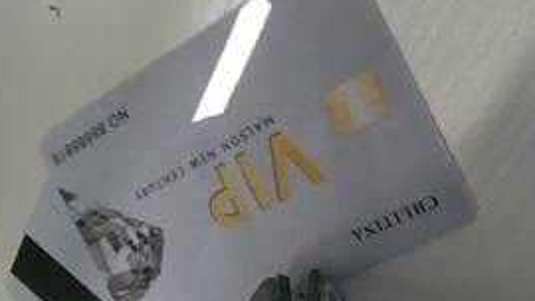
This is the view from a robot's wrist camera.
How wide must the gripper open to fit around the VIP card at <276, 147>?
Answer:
That'd be about 5.1 cm.
